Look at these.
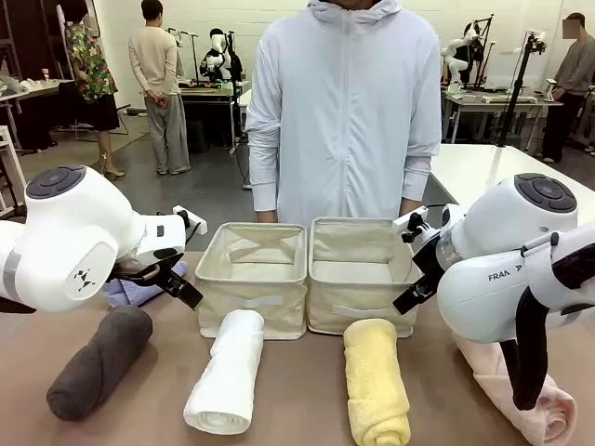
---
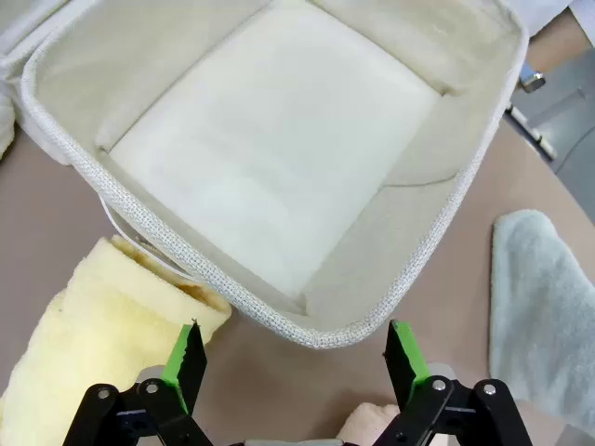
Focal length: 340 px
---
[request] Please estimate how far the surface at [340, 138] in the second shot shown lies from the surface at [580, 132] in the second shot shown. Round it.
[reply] ~1.83 meters
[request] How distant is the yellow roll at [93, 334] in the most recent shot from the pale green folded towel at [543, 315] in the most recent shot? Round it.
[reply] ~0.32 meters
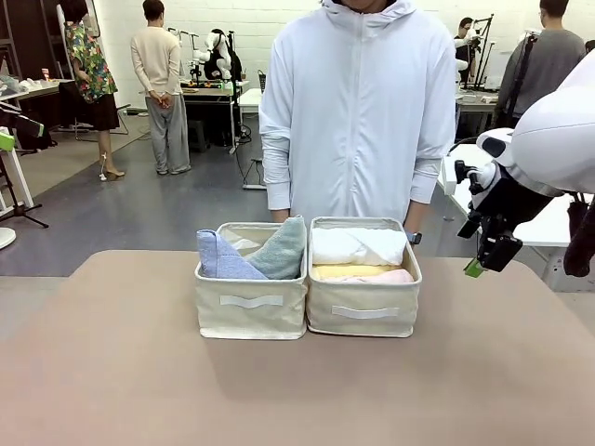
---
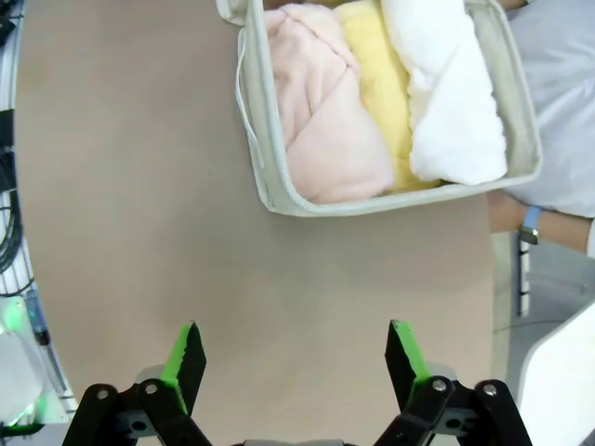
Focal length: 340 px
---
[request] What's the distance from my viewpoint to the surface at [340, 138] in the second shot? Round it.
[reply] ~0.28 meters
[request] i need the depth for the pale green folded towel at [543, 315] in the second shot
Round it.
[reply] ~0.21 meters
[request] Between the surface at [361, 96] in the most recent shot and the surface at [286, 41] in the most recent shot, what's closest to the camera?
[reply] the surface at [286, 41] in the most recent shot
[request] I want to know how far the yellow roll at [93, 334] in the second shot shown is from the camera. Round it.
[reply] ~0.16 meters
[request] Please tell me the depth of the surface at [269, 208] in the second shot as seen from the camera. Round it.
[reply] ~0.26 meters
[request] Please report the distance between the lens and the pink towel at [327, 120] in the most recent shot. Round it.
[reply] ~0.27 meters
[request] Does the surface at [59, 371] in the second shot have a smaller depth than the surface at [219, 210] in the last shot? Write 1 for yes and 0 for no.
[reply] 1
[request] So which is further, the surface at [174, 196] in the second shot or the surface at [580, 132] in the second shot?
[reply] the surface at [580, 132] in the second shot
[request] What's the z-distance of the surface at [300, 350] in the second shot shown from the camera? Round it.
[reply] ~0.24 meters
